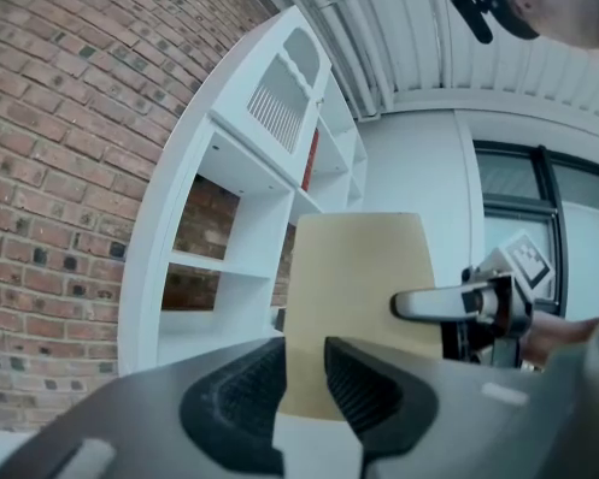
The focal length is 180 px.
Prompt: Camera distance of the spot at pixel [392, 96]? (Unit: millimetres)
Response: It's roughly 1263 millimetres from the lens.

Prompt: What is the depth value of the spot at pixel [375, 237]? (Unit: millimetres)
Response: I'd say 191 millimetres.

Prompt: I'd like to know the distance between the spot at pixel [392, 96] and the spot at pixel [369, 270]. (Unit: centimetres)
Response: roughly 184.2 centimetres

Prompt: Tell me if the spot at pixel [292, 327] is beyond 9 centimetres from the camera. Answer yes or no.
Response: yes

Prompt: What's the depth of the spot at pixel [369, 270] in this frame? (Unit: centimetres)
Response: About 17.4 centimetres.

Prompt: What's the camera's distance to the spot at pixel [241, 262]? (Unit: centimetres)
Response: The depth is 53.3 centimetres.

